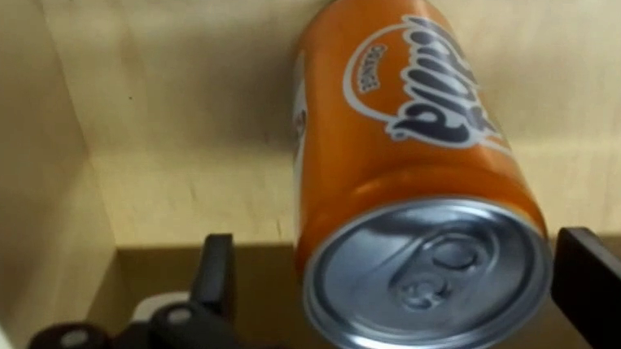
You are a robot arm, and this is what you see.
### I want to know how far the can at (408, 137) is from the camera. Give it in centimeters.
13.1cm

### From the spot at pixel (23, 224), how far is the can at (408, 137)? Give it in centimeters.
11.9cm

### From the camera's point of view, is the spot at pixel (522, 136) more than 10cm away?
yes

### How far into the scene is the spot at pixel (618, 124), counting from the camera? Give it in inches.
9.1in

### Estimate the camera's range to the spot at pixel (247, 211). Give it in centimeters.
25.3cm

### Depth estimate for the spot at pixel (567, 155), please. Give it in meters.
0.241m

